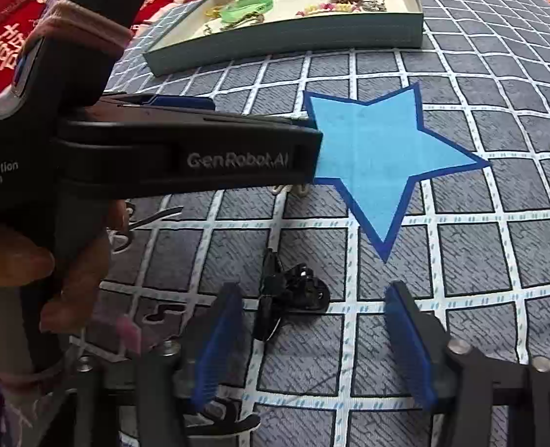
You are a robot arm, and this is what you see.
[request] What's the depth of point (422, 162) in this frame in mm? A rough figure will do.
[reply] about 152 millimetres
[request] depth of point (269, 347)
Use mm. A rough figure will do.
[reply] about 125 millimetres
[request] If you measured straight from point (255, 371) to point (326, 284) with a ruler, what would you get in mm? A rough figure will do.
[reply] about 51 millimetres
